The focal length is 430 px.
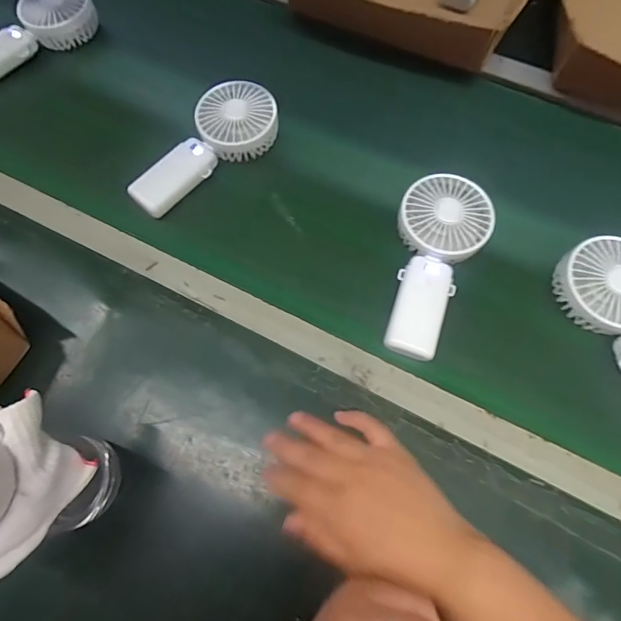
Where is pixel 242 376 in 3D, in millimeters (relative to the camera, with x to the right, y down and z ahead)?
(-60, 56, 382)

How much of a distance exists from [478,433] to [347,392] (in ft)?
0.378

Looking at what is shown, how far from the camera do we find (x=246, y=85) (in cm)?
46.0

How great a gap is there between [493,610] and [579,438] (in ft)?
0.638

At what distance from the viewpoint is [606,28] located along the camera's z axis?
0.549 metres

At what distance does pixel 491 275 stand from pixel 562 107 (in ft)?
0.871

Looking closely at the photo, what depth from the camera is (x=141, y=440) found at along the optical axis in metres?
0.389

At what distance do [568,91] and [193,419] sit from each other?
0.558 metres

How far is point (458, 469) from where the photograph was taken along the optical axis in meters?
0.360

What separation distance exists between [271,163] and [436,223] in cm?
19.7

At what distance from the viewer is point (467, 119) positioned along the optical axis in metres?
0.541

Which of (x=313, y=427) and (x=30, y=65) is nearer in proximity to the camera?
(x=313, y=427)

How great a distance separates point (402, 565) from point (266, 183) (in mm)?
365

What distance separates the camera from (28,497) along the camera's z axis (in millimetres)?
238

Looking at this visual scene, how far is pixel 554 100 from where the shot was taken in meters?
0.514

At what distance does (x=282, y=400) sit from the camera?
0.379 meters

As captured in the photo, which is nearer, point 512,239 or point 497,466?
point 497,466

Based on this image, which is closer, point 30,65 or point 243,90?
point 243,90

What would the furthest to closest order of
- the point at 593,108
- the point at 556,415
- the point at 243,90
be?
the point at 593,108
the point at 243,90
the point at 556,415

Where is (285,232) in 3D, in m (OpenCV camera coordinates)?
(-0.027, -0.085, 0.456)

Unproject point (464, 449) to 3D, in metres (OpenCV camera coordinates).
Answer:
(0.125, 0.111, 0.366)

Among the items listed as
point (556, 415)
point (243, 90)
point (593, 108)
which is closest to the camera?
point (556, 415)

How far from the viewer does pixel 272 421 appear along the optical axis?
14.73 inches
